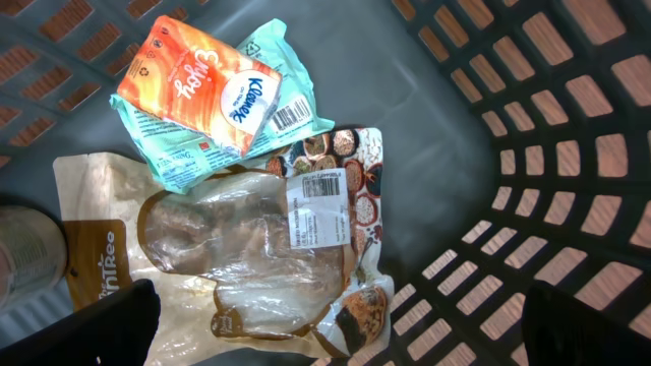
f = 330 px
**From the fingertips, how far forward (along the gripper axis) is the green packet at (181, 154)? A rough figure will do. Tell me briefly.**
Something like 13 centimetres.

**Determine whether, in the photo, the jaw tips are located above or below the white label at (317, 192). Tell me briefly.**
The jaw tips appear below the white label at (317, 192) in the photo.

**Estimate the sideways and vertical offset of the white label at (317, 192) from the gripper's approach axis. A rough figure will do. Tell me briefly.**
The gripper should go 1 centimetre left and 3 centimetres down.

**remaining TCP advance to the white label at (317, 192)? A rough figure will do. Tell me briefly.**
Approx. 12 centimetres.

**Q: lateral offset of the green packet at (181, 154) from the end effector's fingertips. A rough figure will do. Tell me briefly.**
From here, 9 centimetres left.

